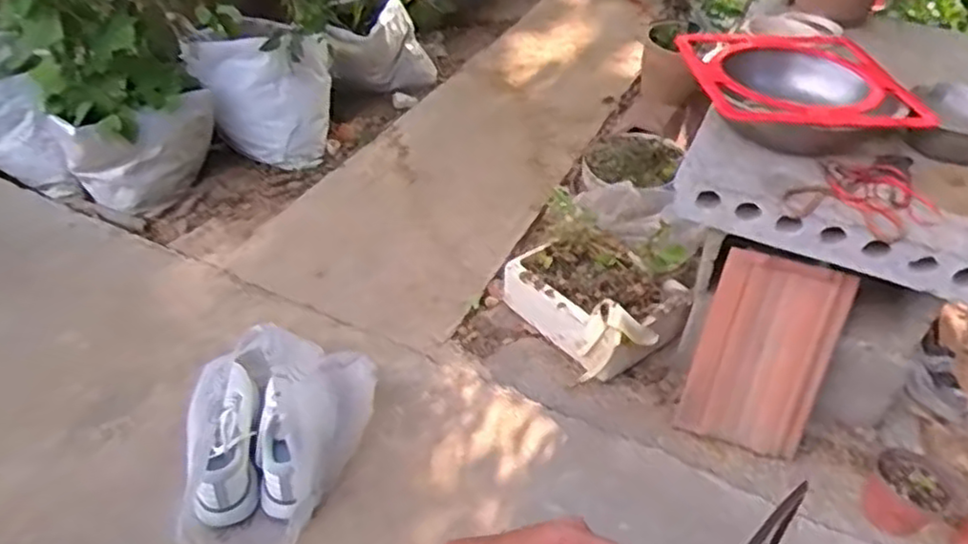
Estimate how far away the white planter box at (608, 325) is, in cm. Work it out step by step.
Edge pixels: (502, 276), (681, 329)
True size: about 37.0 cm
Size in the image = sqrt((681 - 502)^2 + (329 - 276)^2) = 187 px
Focal length: about 690 px
Depth = focal length * true size / size in the image = 690 * 37.0 / 187 = 136.5 cm
